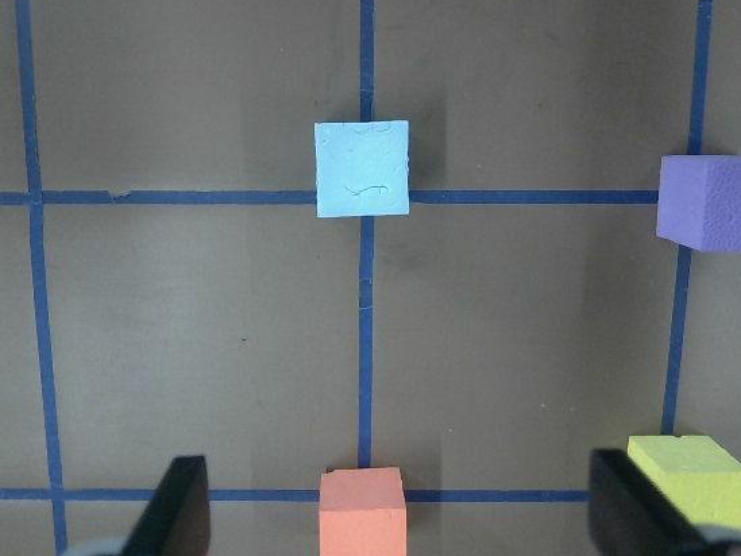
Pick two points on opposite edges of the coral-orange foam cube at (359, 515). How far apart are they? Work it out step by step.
Real size ≈ 6.0 cm
Edges: (319, 515), (406, 515)
Size in pixels = 406 - 319 = 87 px
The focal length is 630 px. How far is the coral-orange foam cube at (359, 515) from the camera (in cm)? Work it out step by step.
Depth = focal length · real size / size in pixels = 630 · 6.0 / 87 = 43.4 cm
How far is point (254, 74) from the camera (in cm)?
44.6
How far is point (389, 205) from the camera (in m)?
0.402
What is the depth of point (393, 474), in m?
0.480
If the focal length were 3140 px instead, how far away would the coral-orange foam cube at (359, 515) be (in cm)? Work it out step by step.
Depth = focal length · real size / size in pixels = 3140 · 6.0 / 87 = 216.6 cm
